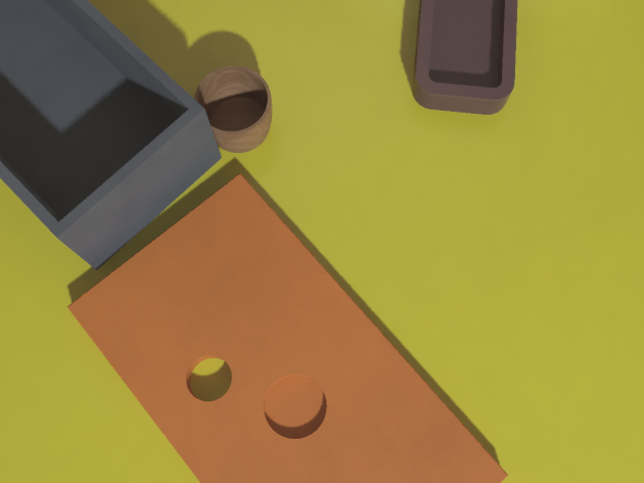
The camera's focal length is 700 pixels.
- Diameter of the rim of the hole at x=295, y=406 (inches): 1
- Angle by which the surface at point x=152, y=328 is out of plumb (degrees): 90
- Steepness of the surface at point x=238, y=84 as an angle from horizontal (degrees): 85
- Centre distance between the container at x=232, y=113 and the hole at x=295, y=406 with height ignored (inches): 5
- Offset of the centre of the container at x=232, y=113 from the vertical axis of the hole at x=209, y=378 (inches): 5
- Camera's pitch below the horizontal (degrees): 73
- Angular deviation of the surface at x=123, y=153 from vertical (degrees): 90
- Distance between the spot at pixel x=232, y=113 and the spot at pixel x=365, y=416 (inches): 6
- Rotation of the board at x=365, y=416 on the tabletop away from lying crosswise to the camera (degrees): 49
